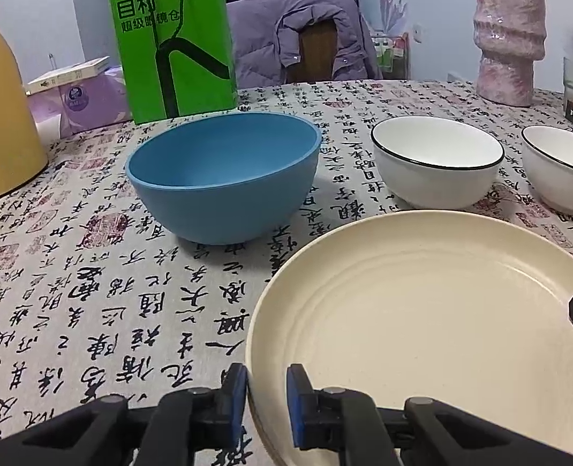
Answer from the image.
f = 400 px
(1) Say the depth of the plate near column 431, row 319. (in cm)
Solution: 20.8 centimetres.
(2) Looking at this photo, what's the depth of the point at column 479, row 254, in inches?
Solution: 9.3 inches.
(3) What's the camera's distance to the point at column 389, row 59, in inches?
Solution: 76.7 inches.
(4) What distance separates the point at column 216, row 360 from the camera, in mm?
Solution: 223 millimetres.
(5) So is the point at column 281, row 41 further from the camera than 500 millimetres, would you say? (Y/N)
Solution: Y.
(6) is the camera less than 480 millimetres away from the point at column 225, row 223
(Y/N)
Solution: Y.
